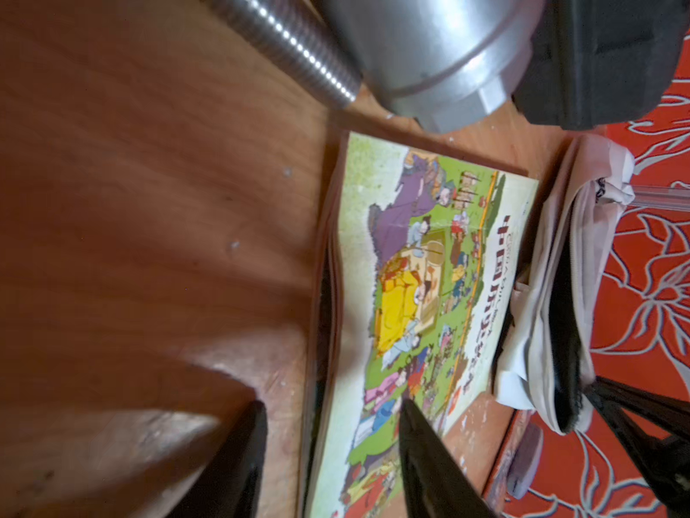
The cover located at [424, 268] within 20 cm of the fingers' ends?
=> yep
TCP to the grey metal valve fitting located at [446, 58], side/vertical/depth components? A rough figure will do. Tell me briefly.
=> The move is 3 cm to the right, 9 cm up and 2 cm forward.
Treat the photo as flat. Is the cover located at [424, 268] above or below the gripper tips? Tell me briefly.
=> The cover located at [424, 268] appears above the gripper tips in the photo.
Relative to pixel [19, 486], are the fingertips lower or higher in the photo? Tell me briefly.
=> In the photo, the fingertips appear higher than pixel [19, 486].
